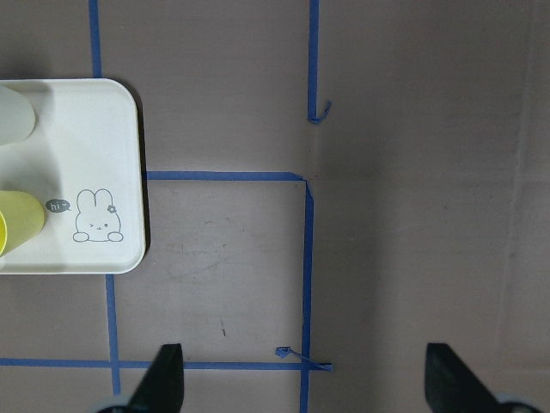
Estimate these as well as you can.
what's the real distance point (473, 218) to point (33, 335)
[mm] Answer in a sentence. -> Between point (473, 218) and point (33, 335), the distance is 556 millimetres.
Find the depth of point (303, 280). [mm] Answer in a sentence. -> Along the camera's viewing axis, point (303, 280) is 484 millimetres out.
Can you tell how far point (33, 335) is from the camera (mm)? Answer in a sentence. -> Relative to the camera, point (33, 335) sits at a depth of 497 millimetres.
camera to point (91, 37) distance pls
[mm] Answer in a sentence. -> The distance between the lens and point (91, 37) is 436 millimetres.
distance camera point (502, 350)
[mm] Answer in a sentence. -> The distance from the camera to point (502, 350) comes out to 499 millimetres.
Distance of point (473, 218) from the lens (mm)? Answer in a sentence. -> The distance from the camera to point (473, 218) comes out to 470 millimetres.
